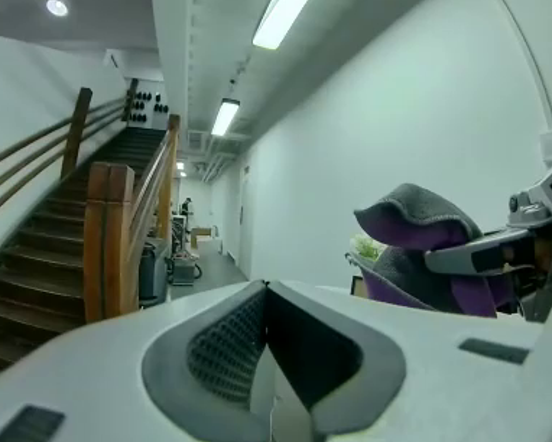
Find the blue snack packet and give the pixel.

Not in view

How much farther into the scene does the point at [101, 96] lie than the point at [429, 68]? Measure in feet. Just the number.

6.1

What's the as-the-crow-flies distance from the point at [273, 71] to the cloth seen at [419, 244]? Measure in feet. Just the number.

7.7

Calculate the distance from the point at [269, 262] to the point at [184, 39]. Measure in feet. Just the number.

7.7

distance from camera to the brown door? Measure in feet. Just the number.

No brown door visible

